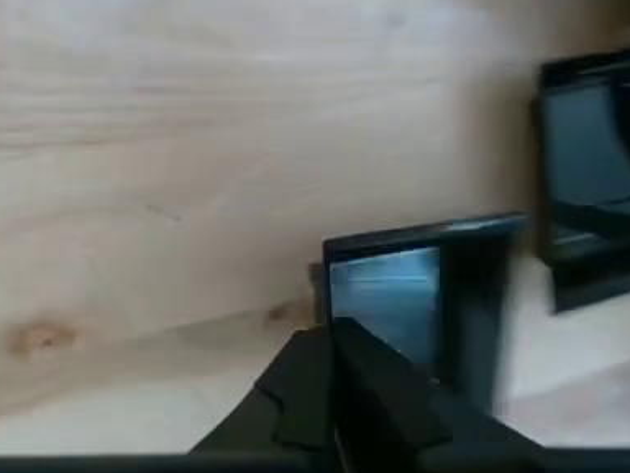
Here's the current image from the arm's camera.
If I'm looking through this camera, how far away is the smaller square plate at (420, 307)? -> Around 13.7 cm
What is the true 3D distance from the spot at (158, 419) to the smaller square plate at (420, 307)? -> Around 7.3 cm
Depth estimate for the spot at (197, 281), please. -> Around 12.7 cm
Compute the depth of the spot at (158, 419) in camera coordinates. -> Around 13.2 cm
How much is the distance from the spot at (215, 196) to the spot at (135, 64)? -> Around 3.4 cm
